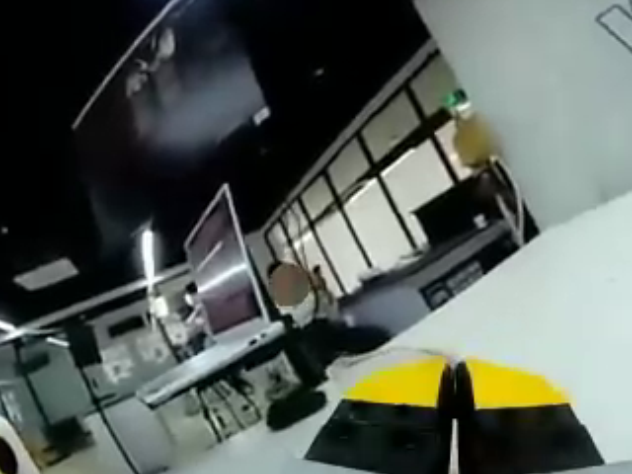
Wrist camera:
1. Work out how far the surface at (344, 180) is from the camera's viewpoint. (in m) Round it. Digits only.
5.03
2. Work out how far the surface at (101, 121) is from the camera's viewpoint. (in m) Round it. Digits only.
0.86
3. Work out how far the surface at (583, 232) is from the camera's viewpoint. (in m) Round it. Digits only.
0.75
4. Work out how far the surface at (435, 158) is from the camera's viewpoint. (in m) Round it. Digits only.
3.92
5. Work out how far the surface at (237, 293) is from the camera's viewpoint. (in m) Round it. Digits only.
0.73
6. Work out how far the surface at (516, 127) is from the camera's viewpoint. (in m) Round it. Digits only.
2.51
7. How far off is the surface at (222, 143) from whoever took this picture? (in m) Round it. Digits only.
0.68
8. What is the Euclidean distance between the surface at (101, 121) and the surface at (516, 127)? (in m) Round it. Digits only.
2.53
